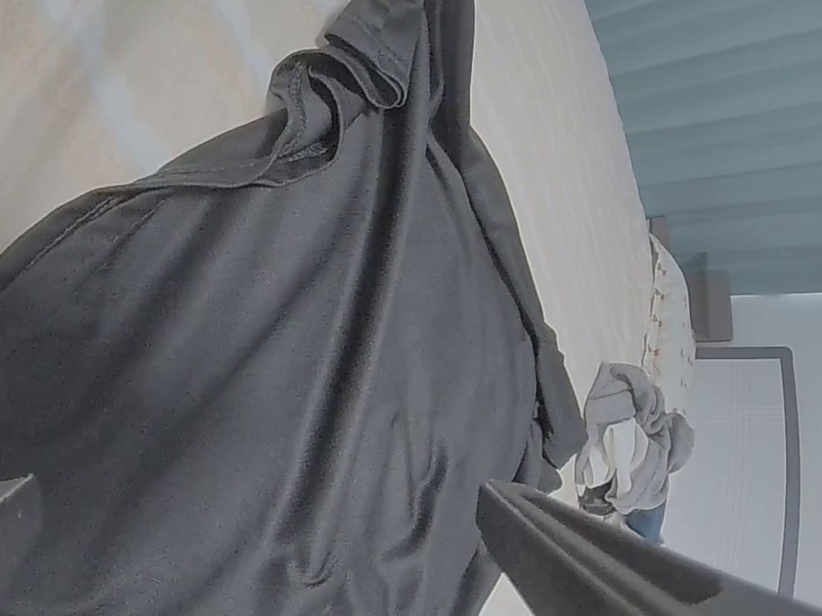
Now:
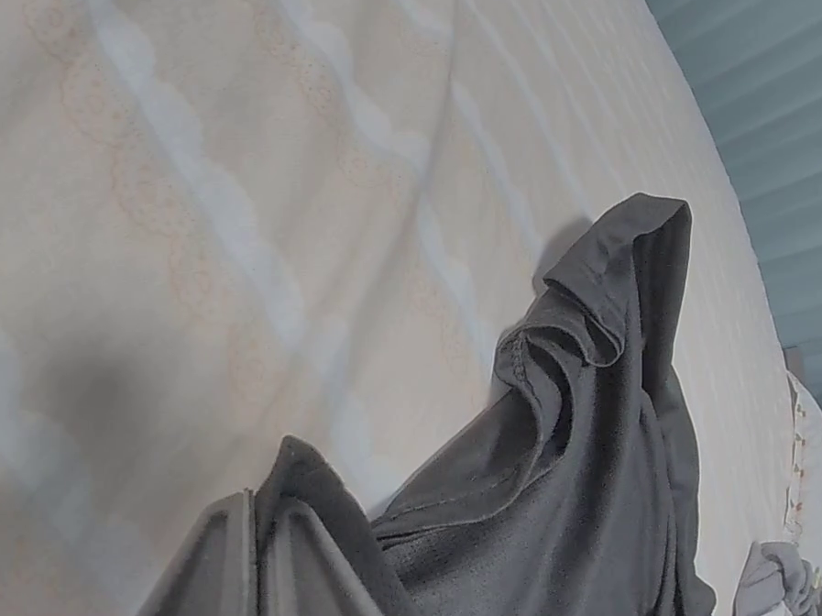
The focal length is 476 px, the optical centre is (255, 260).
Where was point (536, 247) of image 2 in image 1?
[326, 6]
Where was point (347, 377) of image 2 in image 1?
[110, 53]
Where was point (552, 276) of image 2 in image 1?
[331, 30]
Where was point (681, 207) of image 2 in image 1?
out of view
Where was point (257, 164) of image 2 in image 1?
out of view
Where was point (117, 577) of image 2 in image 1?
out of view
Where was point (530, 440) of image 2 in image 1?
[295, 137]
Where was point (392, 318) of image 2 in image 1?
[157, 19]
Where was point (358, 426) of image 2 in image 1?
[120, 93]
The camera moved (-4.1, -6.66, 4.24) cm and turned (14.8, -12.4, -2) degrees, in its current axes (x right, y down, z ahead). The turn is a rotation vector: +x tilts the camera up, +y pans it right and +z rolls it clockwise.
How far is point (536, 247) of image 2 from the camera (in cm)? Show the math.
Same point in image 1: (326, 6)
Lens distortion: too large to triangulate
Depth: about 21.1 cm
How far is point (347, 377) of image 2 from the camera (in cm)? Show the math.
Same point in image 1: (110, 53)
Lens distortion: too large to triangulate
Depth: about 13.9 cm
